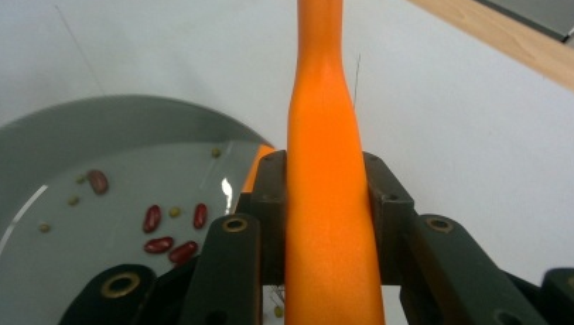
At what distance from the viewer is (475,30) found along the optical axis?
12.54 inches

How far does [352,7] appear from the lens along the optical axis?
30.5 cm

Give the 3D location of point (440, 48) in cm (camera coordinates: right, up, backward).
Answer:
(13.7, 10.1, -27.0)

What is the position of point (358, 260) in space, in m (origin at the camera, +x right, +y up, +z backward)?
(0.017, -0.023, -0.073)

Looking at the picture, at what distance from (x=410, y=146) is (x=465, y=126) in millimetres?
48

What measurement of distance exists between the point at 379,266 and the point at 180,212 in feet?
0.44

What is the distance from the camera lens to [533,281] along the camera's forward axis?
159mm

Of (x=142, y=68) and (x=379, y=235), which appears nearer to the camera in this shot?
(x=379, y=235)

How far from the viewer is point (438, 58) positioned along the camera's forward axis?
26.2 centimetres

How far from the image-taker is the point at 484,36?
1.028 feet

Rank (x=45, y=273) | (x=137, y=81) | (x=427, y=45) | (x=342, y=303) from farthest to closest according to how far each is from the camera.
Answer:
(x=427, y=45) > (x=137, y=81) > (x=45, y=273) > (x=342, y=303)

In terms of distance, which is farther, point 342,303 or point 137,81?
point 137,81

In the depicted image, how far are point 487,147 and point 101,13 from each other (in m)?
0.36

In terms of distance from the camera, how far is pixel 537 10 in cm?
128.9

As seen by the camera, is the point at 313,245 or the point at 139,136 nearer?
the point at 313,245

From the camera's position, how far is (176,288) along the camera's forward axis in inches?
2.55

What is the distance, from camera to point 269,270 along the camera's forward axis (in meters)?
0.08

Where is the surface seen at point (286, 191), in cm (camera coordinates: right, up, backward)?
(0.0, -0.8, -8.6)

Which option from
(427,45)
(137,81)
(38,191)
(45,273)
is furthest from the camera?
(427,45)

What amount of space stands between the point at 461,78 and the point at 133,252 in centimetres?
26.7

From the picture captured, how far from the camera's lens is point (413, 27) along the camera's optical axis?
0.29 m

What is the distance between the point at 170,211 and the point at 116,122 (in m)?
0.07

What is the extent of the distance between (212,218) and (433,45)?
0.24 meters
